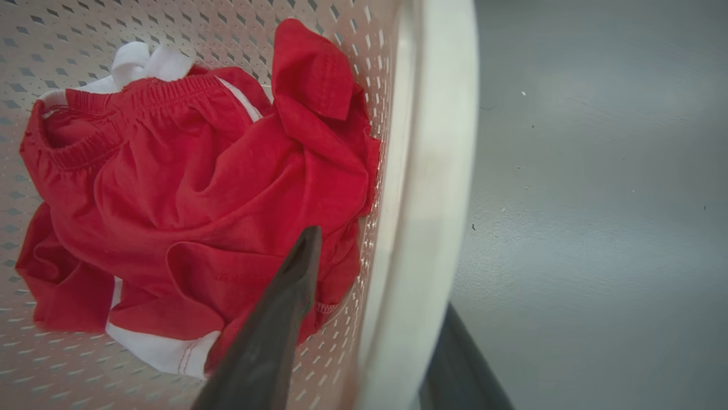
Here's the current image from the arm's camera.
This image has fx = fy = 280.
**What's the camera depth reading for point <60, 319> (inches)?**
6.3

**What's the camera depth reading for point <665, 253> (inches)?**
7.0

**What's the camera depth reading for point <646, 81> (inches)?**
7.4

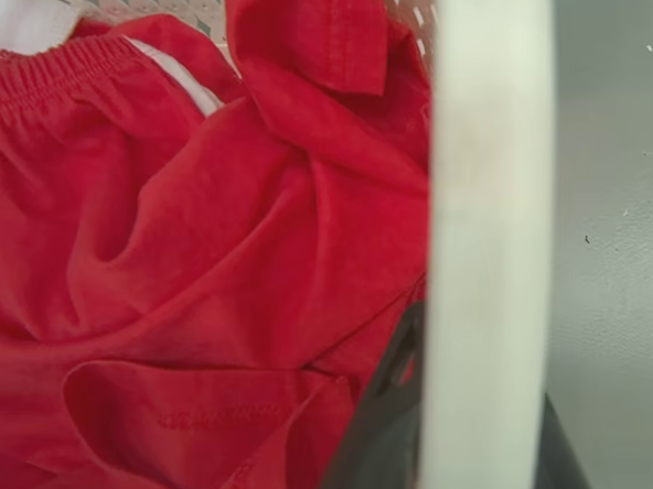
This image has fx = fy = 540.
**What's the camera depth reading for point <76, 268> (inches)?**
6.4

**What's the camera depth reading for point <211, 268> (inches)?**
6.5

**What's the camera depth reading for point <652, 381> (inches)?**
6.6

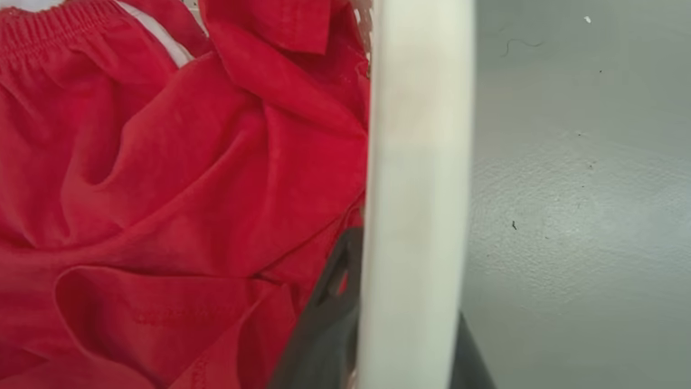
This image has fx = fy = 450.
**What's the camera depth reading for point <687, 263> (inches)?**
6.8

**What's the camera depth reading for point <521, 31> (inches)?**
8.1

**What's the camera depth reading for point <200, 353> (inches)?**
6.1

